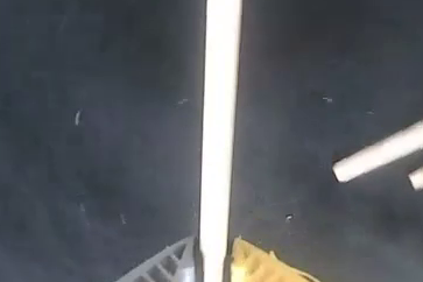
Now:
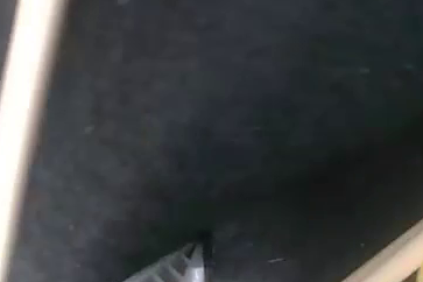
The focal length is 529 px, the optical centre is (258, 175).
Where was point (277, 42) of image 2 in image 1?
out of view
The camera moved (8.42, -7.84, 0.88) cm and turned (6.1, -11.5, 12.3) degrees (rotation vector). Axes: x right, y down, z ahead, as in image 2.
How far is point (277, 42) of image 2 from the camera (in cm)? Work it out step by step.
Match in image 1: out of view, so can't triangulate
Estimated depth ≈ 10.8 cm
